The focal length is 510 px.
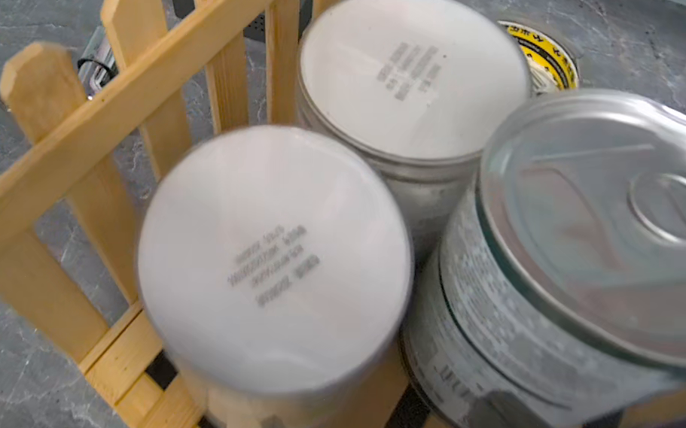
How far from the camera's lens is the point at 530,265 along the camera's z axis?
5.71 inches

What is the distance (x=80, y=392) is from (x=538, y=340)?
0.680 ft

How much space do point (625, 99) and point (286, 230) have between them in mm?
110

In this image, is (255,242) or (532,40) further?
(532,40)

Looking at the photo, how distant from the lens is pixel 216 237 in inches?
6.16

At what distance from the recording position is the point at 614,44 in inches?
15.63

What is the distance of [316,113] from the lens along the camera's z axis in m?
0.19

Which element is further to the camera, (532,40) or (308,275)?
(532,40)

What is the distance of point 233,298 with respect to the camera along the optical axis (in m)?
0.15

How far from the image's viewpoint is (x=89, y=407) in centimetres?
23.8

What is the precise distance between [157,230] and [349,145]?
0.07m

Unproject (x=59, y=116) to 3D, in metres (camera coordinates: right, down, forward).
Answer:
(-0.084, -0.027, 0.135)

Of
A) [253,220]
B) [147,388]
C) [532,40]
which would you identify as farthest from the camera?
[532,40]

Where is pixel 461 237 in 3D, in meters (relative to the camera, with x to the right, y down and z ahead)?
(0.034, 0.005, 0.171)

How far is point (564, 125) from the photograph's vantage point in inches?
6.73

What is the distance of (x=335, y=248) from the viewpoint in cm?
16.0

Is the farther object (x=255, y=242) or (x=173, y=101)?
(x=173, y=101)

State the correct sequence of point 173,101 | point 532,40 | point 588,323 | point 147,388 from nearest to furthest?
1. point 588,323
2. point 173,101
3. point 147,388
4. point 532,40

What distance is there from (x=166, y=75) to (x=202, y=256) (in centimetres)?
6.1

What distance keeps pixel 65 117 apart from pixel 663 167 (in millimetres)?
174

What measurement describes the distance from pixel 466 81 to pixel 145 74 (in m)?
0.12

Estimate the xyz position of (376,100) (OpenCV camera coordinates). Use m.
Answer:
(0.011, -0.040, 0.191)

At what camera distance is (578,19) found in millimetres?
407
